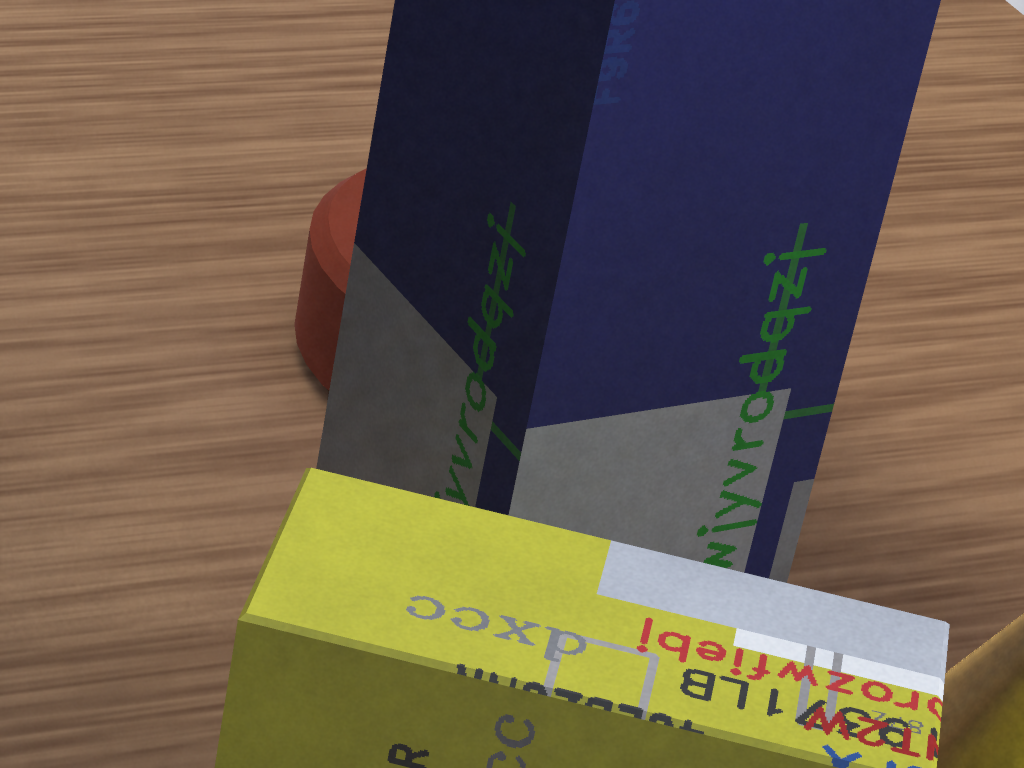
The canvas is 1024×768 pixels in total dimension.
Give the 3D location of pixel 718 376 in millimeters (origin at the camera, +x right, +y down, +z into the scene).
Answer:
(37, -1, 562)

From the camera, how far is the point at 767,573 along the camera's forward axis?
0.598m

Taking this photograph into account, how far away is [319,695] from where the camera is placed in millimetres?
407

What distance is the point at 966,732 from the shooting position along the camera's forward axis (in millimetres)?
453

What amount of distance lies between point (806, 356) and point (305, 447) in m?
0.195

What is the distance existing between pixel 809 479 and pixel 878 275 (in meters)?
0.280

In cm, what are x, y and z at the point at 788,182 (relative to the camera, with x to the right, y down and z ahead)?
(4.8, -3.5, 54.5)

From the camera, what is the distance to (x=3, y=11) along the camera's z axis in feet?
2.981

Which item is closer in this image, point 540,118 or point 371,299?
point 540,118

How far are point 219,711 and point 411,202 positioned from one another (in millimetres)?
131

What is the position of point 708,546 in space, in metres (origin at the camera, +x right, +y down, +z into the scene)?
(0.037, 0.030, 0.585)

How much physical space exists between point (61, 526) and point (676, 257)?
204 millimetres

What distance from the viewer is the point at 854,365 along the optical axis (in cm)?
81.6

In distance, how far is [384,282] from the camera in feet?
1.915

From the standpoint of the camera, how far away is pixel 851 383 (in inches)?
31.79

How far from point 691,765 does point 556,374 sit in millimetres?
149

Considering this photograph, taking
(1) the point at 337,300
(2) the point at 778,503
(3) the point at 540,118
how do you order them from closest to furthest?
(3) the point at 540,118 → (2) the point at 778,503 → (1) the point at 337,300

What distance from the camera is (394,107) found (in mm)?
572

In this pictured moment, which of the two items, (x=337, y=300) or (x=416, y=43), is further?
(x=337, y=300)

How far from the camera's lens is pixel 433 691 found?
1.325ft

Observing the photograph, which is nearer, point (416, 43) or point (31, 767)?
point (416, 43)

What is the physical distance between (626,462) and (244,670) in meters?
0.166

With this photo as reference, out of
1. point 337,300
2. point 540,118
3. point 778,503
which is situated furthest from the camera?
point 337,300
